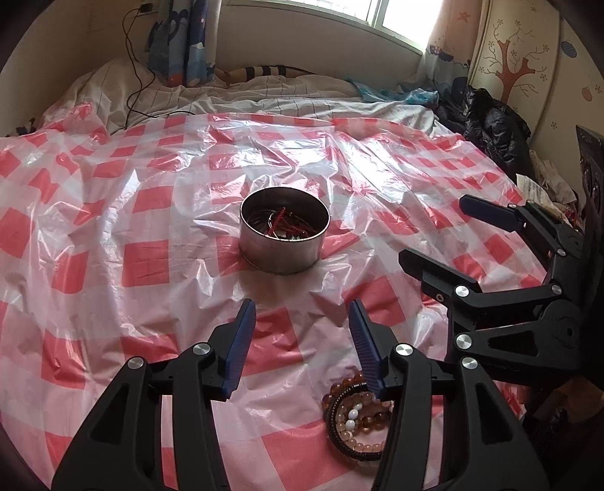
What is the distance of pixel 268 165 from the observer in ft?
1.29

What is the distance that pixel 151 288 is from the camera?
0.20 m

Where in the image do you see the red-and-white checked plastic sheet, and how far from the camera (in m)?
[144, 234], 0.227 m

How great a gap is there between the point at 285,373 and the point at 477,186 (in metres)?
0.70

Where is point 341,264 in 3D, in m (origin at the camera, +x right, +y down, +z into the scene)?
(0.046, 0.020, 0.256)

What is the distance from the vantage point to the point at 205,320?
191mm

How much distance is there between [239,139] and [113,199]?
0.29 metres

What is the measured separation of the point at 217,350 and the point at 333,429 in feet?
0.41

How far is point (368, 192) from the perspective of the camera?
38.4 centimetres

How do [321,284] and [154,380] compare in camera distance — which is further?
[321,284]

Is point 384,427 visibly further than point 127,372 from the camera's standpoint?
Yes

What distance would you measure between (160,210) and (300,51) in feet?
3.33

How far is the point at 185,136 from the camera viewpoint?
1.383ft

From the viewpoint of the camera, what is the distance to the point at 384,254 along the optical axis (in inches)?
10.40

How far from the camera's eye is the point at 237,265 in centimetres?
24.1

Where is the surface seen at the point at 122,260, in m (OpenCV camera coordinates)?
(-0.194, 0.016, 0.199)

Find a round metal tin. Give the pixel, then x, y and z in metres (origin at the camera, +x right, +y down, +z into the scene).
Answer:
(284, 230), at (-0.018, -0.018, 0.268)

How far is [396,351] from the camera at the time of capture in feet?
0.24

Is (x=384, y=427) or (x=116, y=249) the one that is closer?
(x=384, y=427)
